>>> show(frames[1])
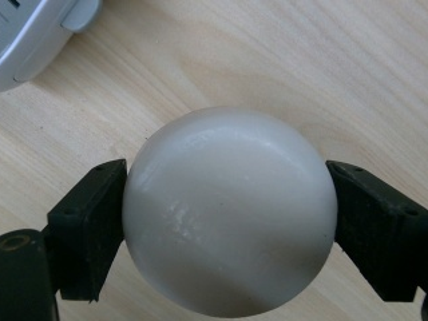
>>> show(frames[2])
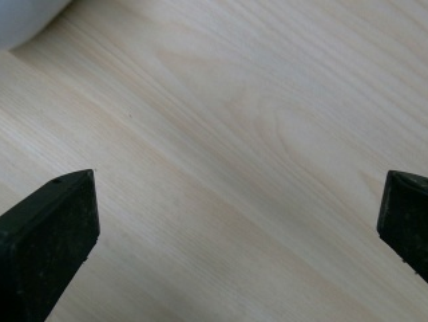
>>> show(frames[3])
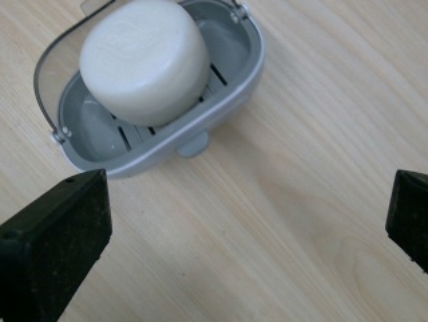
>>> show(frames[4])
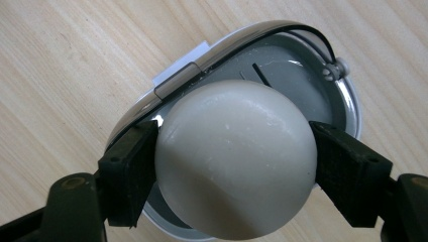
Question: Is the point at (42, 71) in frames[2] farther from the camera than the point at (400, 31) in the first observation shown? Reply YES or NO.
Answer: YES.

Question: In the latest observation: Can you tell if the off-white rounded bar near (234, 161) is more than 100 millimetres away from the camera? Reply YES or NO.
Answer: NO.

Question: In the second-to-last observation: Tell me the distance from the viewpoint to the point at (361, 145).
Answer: 204 millimetres.

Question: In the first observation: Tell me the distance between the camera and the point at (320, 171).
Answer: 83 millimetres.

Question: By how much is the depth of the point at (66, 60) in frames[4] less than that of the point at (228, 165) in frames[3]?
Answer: 53 millimetres.

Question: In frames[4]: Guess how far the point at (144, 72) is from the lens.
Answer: 154 millimetres.

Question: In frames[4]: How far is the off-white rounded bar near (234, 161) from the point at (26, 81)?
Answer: 171 millimetres.

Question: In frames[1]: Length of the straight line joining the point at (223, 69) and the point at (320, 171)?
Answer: 93 millimetres.

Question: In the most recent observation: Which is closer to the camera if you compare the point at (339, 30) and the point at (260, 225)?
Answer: The point at (260, 225).

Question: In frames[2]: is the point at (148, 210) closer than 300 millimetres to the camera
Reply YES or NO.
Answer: YES.

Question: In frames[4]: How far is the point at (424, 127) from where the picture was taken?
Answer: 151 millimetres.

